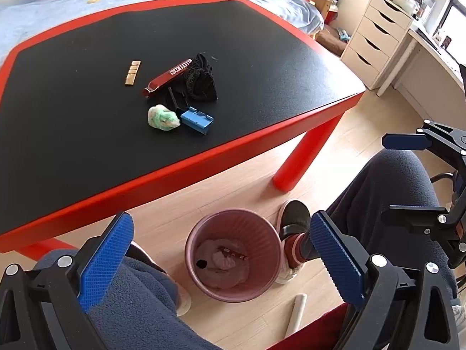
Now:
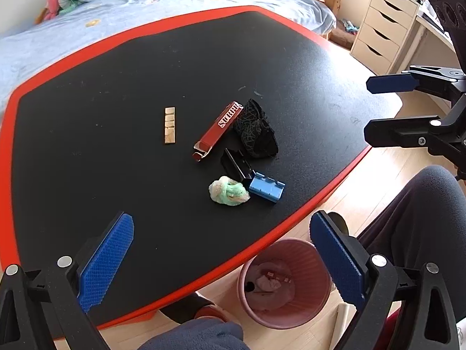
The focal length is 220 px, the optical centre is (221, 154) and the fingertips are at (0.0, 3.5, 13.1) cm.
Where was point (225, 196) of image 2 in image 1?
[159, 120]
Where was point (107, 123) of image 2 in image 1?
[84, 70]
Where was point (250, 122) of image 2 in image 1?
[194, 69]
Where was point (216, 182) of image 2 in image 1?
[152, 108]
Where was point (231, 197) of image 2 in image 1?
[163, 121]
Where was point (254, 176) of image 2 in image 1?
[188, 109]
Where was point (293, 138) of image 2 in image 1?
[236, 91]
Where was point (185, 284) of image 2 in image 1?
[105, 190]
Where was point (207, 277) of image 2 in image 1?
[128, 185]
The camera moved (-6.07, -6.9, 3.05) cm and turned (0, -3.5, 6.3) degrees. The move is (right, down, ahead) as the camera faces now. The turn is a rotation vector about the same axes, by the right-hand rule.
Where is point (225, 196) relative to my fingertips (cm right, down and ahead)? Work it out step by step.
Same point in image 1: (159, 120)
Lens distortion: small
With the camera's turn undone = (159, 120) rotated by (0, 3.5, -6.3) degrees = (170, 127)
Parallax in y = 127 - 196 = -69 px
Pixels from centre = 127 - 154 = -27 px
Depth = (focal length · move down - pixels from centre · move ahead) / parallax = (220 · (-6.9) - (-27) · 3.05) / (-69) = (-1518 - (-82.35)) / (-69) = -1435.65 / (-69) = 20.8 cm
Right of the camera = (x - centre x) · depth / focal length = (225 - 221) · 20.8 / 220 = 0.4 cm
Down from the camera = (y - centre y) · depth / focal length = (196 - 154) · 20.8 / 220 = 4.0 cm
Offset = (right, down, depth) - fingertips = (0.4, 4.0, 20.8) - (0.0, 3.5, 13.1) = (0.4, 0.5, 7.7) cm
Between the fingers? no
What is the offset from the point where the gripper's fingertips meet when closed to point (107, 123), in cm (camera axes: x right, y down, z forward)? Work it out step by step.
Same point in image 1: (84, 70)
Lens distortion: too large to triangulate
Depth ≈ 26.7 cm
Right of the camera ≈ -15.4 cm
Down from the camera ≈ -4.2 cm
Offset = (right, down, depth) - fingertips = (-15.4, -4.2, 26.7) - (0.0, 3.5, 13.1) = (-15.4, -7.7, 13.6) cm
Between the fingers? no
